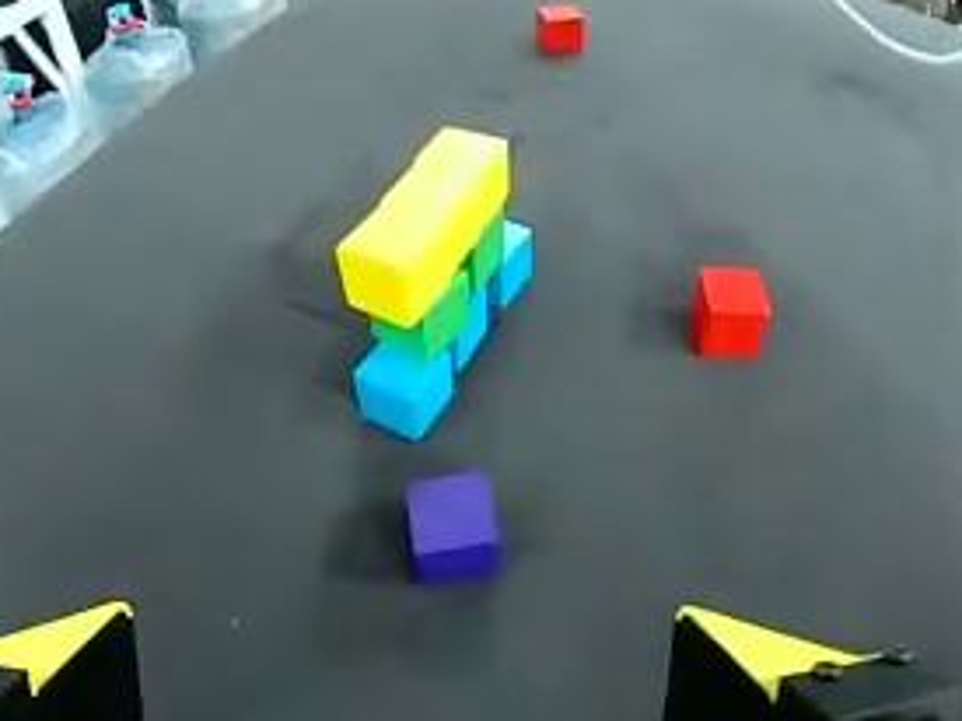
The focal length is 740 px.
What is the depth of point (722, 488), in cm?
28.1
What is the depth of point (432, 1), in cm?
63.6
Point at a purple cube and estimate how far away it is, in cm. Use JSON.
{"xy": [449, 509], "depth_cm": 25.9}
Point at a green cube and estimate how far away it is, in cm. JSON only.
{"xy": [425, 341], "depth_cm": 29.0}
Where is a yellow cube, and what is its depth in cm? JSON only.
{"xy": [418, 236], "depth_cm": 26.8}
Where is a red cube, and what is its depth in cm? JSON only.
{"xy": [729, 295], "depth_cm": 31.2}
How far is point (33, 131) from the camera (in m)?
1.35
